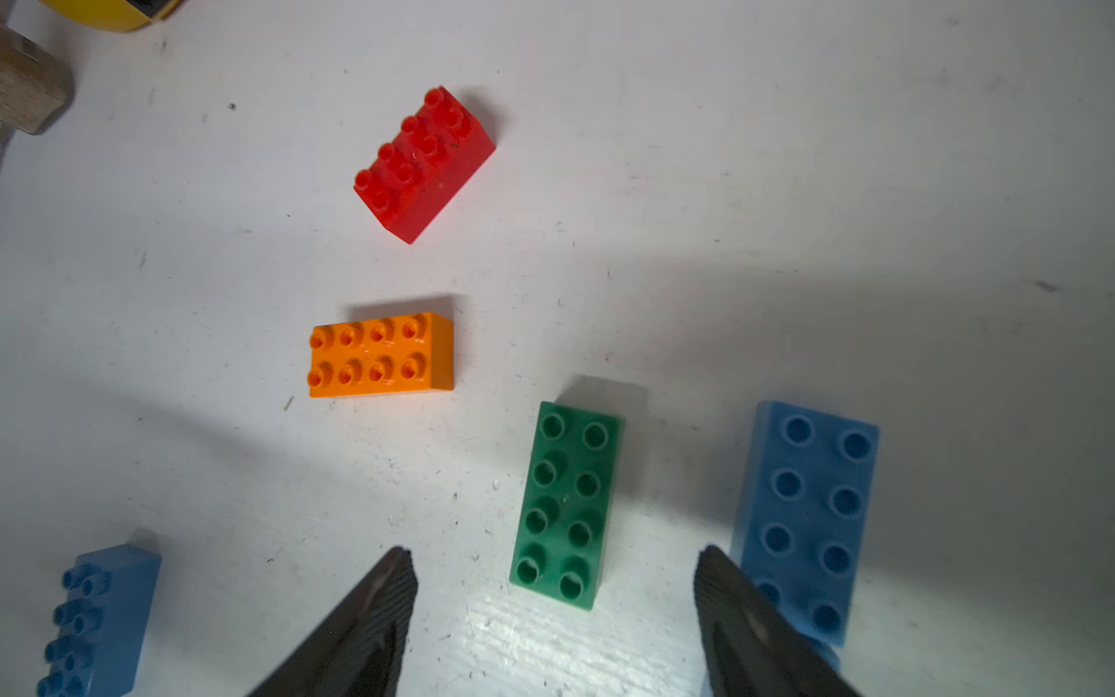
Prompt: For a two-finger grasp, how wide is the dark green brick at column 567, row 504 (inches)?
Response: That'd be about 1.3 inches.

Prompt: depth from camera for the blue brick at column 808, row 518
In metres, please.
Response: Roughly 0.124 metres.

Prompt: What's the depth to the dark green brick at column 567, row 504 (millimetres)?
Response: 145 millimetres.

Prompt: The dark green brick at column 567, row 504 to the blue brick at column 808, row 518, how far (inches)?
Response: They're about 3.1 inches apart.

